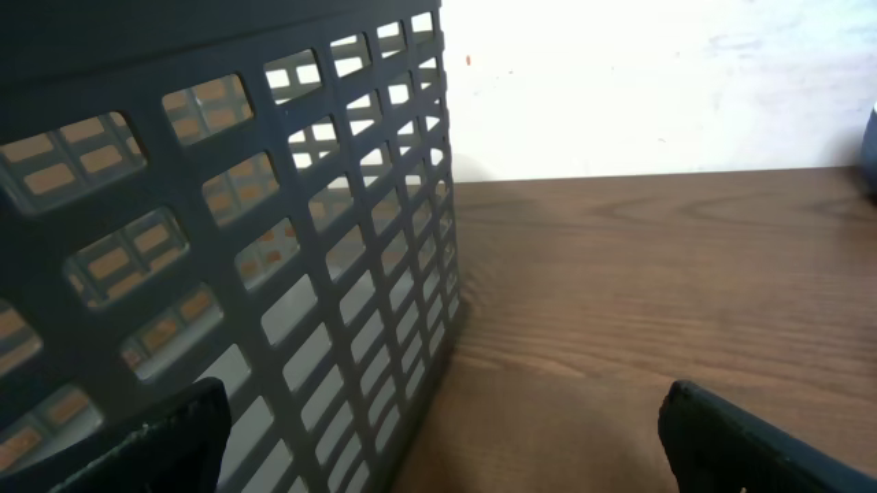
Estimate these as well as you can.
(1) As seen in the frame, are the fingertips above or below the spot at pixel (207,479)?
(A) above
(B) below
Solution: (A)
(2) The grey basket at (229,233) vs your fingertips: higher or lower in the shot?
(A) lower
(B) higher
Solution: (B)
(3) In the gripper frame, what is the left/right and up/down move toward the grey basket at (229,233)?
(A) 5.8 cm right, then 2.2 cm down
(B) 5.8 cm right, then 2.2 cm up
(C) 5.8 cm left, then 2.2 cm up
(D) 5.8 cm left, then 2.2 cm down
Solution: (C)
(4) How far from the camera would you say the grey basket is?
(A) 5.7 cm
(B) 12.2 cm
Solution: (B)
